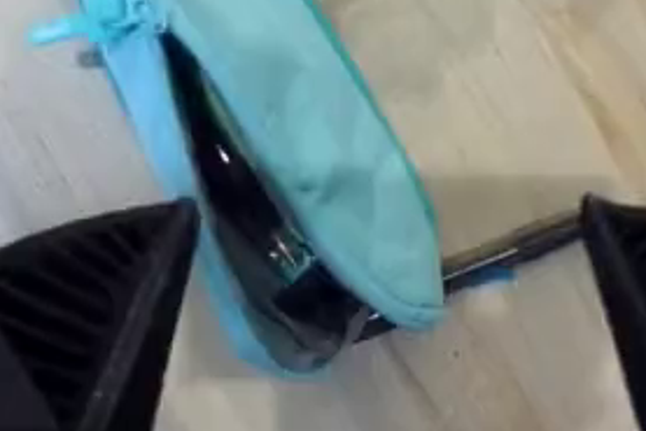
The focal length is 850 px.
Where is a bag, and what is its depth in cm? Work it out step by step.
Pixel: (257, 119)
Edges: (142, 148), (329, 25)
Size in the image = sqrt((329 - 142)^2 + (148 - 25)^2) = 224 px
Real size ≈ 8.6 cm
Depth = focal length * real size / size in the image = 850 * 8.6 / 224 = 32.6 cm
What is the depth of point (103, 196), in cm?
37.7
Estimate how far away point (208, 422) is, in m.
0.382
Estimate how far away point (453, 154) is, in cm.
39.0
